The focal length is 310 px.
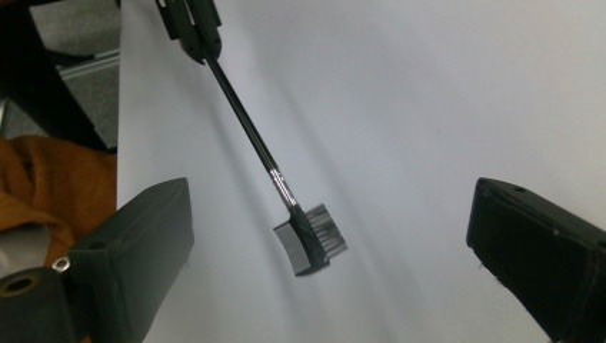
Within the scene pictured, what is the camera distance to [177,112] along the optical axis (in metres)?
0.249

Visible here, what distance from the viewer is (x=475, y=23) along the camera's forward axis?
0.887 feet

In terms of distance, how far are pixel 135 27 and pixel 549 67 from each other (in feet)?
1.203

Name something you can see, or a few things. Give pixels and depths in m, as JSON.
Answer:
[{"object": "brush", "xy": [312, 237], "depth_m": 0.132}]

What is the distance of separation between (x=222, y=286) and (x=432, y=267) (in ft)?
0.413

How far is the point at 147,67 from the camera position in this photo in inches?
10.77

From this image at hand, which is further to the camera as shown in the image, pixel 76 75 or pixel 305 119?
pixel 76 75

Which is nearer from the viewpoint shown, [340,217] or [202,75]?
[340,217]

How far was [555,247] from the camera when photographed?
65 millimetres

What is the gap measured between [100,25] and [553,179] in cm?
174.8

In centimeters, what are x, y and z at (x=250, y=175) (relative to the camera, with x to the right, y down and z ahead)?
(-3.6, 0.3, 21.9)

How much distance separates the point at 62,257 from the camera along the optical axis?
0.782ft

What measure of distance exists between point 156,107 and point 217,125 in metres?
0.057

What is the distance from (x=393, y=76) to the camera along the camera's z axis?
0.820ft

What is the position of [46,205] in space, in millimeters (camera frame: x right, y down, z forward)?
(-231, 31, 277)

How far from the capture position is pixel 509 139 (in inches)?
8.56

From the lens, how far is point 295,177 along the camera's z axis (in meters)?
0.216

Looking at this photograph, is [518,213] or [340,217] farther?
[340,217]
